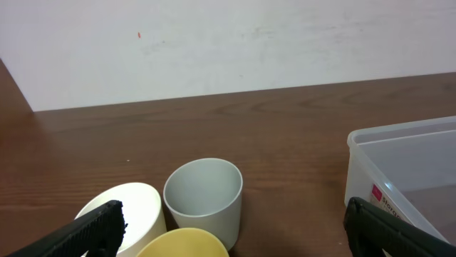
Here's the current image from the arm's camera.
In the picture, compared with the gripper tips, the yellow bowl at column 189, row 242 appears lower.
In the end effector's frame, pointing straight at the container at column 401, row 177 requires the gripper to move down.
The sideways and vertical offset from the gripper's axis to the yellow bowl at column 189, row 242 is 3 cm left and 9 cm down.
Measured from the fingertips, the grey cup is 18 cm away.
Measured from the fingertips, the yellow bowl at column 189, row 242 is 11 cm away.
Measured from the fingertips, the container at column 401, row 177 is 28 cm away.
